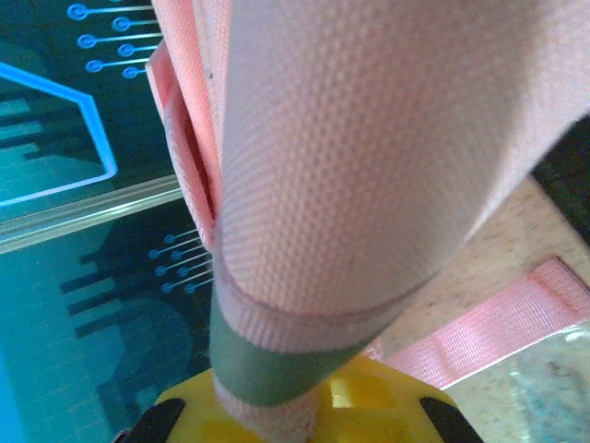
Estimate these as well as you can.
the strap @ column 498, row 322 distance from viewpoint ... 6.6 in
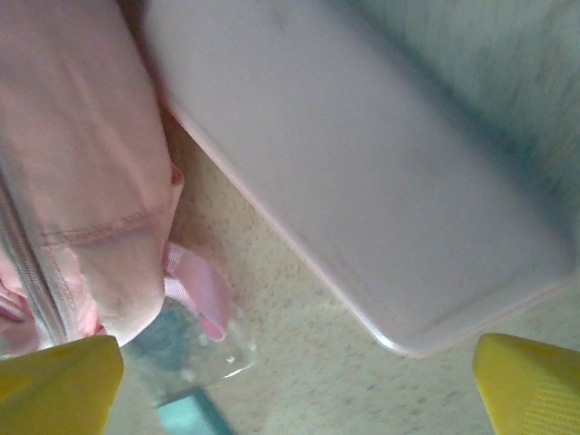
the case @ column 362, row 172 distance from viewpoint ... 5.7 in
